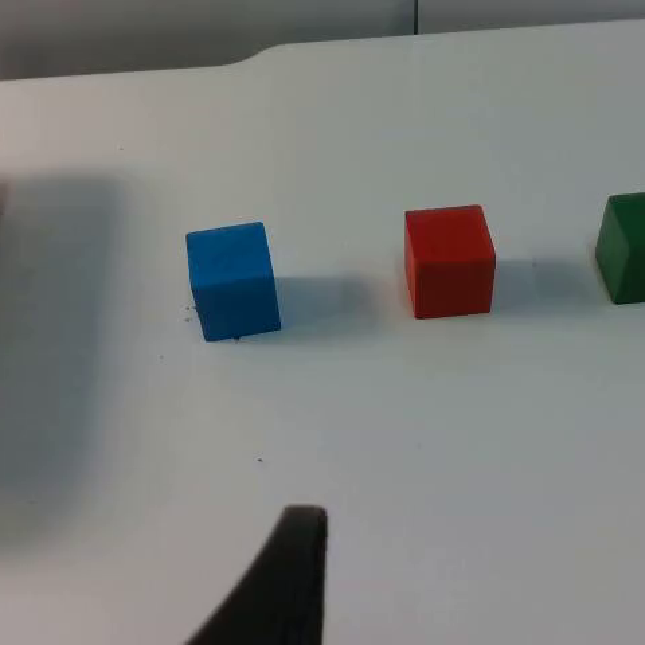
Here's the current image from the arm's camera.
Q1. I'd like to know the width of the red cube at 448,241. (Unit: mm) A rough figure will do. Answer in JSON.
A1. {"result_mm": 54}

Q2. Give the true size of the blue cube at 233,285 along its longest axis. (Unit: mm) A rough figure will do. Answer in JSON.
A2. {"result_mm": 68}

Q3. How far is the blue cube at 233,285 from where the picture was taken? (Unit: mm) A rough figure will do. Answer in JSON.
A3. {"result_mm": 488}

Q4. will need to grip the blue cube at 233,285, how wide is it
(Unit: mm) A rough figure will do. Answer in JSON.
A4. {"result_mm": 48}

